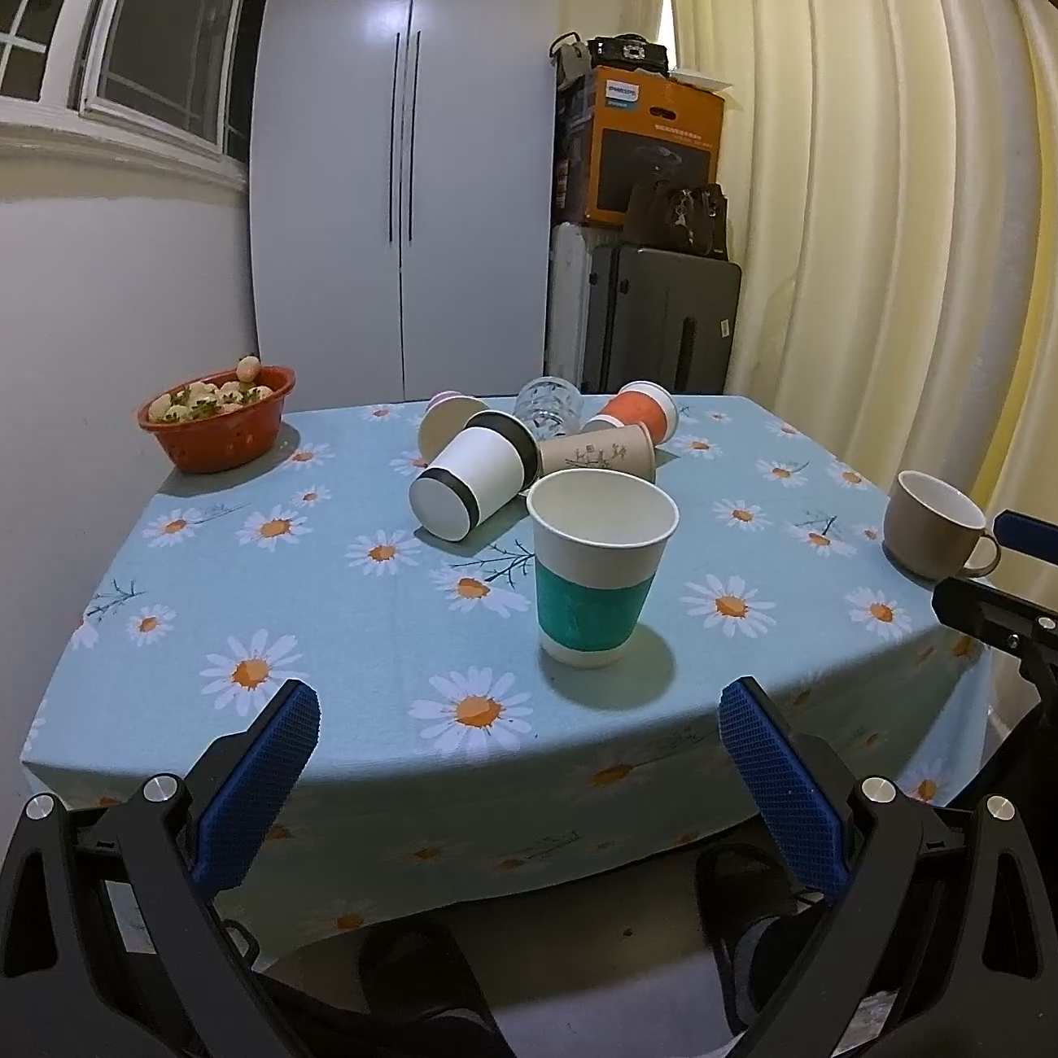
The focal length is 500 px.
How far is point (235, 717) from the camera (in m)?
0.226
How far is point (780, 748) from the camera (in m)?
0.080
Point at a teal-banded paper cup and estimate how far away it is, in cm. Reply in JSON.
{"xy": [600, 570], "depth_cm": 22.7}
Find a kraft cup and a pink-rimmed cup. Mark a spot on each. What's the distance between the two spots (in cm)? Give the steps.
Kraft cup: at (606, 452), depth ≈ 38.5 cm
Pink-rimmed cup: at (449, 416), depth ≈ 42.3 cm
Gap across the image ≈ 13.5 cm
Depth gap = 42.3 - 38.5 = 3.8 cm
Total distance = √(gap across the image² + depth gap²) = √(13.5² + 3.8²) = 14.0 cm
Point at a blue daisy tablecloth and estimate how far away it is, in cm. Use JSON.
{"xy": [374, 652], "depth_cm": 27.5}
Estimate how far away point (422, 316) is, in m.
1.551
